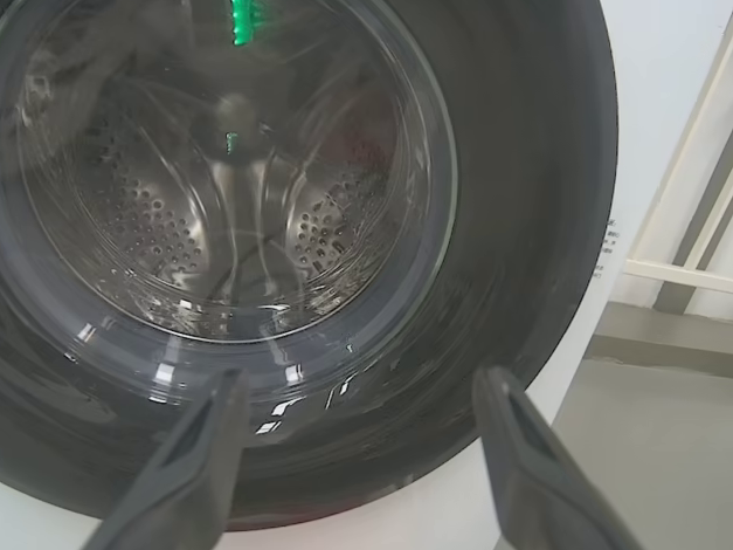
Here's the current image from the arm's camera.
Input: Need to know the nearer one: the point at 318,133 or the point at 638,307. Answer in a sentence.
Output: It looks like the point at 318,133 is nearer.
Input: If I'm looking through this camera, how far away is the point at 48,418? Answer in a sentence.
Output: The point at 48,418 sits about 0.375 metres away.
Input: the depth at the point at 317,204? Tell me briefly.
Output: 0.408 metres or so.
Input: Is the point at 716,112 more remote from the camera than the point at 42,170? Yes or no?
Output: Yes
Input: The point at 11,385 to the point at 716,112, how far? Tell me briefly.
Output: Around 1.690 metres.
